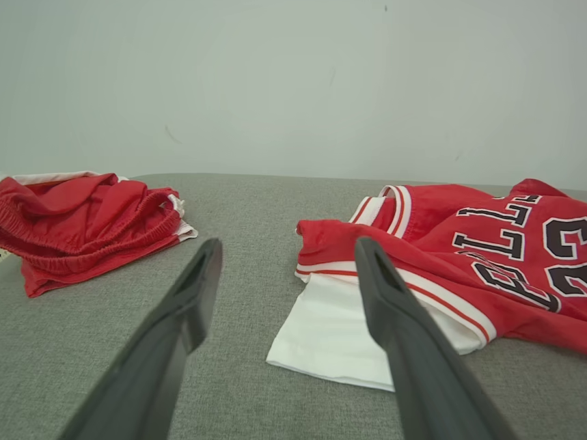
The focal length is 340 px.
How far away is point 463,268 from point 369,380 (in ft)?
0.367

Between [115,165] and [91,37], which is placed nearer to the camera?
[91,37]

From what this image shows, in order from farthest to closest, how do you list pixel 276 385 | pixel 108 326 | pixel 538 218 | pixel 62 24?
pixel 62 24
pixel 538 218
pixel 108 326
pixel 276 385

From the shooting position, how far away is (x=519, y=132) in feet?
2.043

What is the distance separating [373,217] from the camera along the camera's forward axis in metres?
0.329

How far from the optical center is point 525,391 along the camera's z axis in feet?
0.681

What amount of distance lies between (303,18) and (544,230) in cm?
47.7

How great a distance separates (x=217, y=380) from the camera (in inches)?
8.19

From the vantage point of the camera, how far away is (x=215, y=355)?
0.725 ft

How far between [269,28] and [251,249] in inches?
16.90

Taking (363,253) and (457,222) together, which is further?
(457,222)

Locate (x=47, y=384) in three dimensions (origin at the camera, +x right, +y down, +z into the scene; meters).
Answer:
(-0.157, 0.105, 0.204)

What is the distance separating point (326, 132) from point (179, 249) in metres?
0.409

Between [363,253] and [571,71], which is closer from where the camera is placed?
[363,253]

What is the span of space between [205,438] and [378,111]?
57.2 centimetres

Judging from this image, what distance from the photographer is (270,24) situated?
21.84 inches

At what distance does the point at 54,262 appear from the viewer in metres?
0.264

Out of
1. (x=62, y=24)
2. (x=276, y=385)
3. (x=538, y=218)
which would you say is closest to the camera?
(x=276, y=385)

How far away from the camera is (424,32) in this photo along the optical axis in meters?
0.556

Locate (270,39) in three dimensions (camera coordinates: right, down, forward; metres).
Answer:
(-0.040, -0.310, 0.565)

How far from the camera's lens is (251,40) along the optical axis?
22.27 inches

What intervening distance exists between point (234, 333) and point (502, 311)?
184 millimetres

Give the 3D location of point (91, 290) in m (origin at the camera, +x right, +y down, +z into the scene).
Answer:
(-0.167, 0.058, 0.269)
